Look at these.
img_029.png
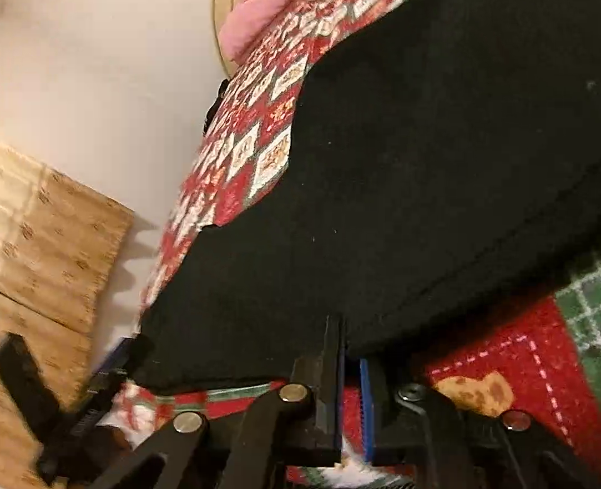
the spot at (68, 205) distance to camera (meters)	1.43
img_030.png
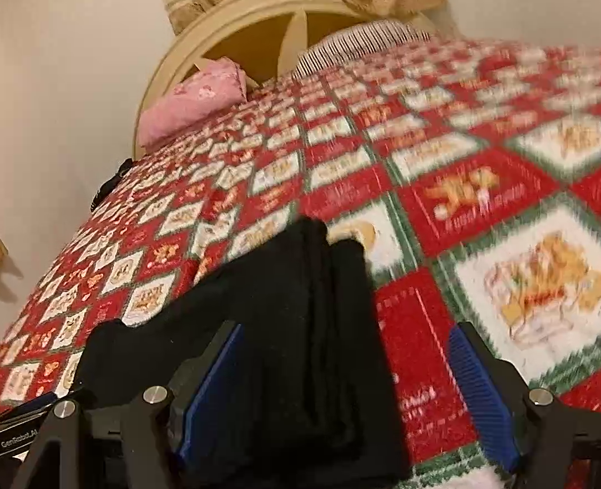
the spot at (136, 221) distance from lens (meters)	0.64
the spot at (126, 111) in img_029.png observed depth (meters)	1.92
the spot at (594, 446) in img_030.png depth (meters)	0.05
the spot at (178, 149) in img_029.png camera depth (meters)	2.10
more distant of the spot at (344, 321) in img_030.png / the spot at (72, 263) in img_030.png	spot at (72, 263) in img_030.png
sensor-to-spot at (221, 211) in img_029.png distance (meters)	0.43
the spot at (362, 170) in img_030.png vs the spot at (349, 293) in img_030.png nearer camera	spot at (349, 293) in img_030.png
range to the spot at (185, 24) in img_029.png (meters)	1.67
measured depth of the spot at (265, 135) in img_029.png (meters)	0.41
